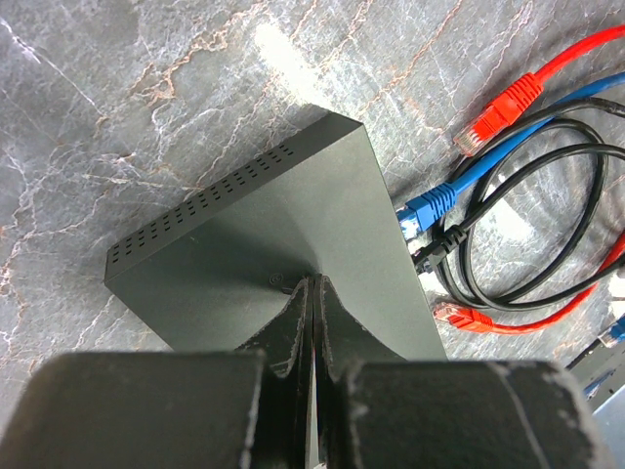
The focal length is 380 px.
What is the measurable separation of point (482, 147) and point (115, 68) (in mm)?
155

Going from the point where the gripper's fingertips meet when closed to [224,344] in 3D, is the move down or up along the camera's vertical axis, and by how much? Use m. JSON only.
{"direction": "down", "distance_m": 0.024}

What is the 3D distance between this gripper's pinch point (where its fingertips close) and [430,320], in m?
0.072

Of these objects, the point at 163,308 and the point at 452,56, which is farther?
the point at 452,56

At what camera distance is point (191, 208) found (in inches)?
5.36

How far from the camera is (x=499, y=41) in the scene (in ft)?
0.549

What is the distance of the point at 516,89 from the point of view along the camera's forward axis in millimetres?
169

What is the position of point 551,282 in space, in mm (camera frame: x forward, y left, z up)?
(272, -168, -34)

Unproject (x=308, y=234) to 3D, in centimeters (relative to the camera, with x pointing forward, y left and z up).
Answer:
(14.2, 0.4, 0.0)

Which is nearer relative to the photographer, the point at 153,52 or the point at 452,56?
the point at 153,52

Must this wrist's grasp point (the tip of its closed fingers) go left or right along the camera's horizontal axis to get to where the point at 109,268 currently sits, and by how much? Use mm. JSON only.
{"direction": "left", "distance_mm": 68}

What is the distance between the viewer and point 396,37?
0.487 feet

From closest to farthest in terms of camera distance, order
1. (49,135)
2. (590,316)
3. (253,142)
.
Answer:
1. (49,135)
2. (253,142)
3. (590,316)

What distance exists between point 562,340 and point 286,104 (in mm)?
314

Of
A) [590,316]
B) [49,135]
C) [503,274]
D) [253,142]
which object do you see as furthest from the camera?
[590,316]

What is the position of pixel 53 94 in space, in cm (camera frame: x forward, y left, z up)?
(11.4, 8.0, 4.3)

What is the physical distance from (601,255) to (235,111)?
28.9cm

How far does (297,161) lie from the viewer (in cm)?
13.0

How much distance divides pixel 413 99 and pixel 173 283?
122mm

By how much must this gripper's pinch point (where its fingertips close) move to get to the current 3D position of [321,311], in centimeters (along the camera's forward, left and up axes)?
(-4.2, -0.3, -0.2)

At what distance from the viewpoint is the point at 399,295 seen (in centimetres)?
17.3

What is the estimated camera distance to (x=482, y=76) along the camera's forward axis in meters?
0.172

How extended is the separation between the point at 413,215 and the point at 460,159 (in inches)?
1.72

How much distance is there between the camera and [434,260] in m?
0.189

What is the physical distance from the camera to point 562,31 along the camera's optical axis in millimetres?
179

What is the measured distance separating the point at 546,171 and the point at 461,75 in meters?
0.091
